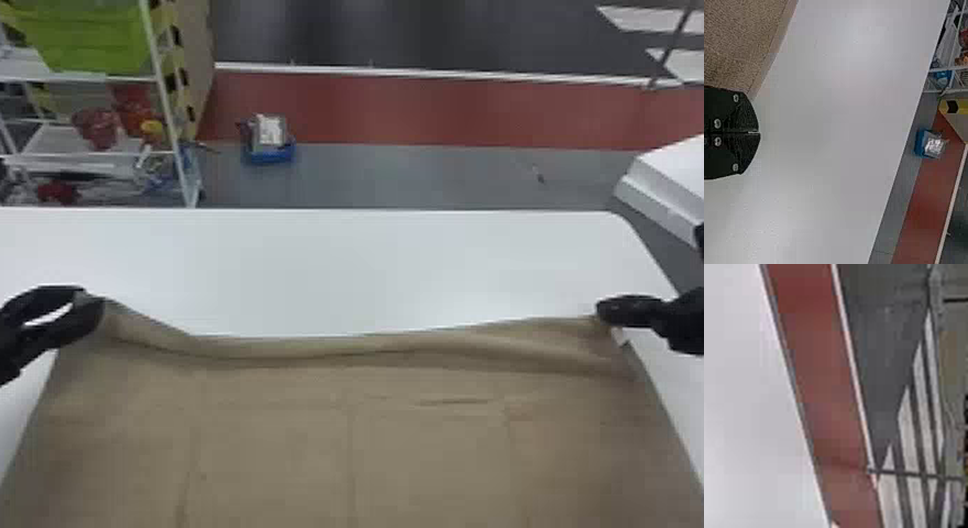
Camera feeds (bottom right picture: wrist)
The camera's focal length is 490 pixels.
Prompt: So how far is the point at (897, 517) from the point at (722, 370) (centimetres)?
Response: ~466.6 centimetres

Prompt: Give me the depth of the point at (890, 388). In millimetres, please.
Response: ~4624 millimetres

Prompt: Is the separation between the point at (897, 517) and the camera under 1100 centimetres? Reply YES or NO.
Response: YES

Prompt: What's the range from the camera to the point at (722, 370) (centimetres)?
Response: ~38.9 centimetres

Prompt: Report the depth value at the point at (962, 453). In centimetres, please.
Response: ~906.0 centimetres

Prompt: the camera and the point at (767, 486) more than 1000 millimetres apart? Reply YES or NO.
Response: NO

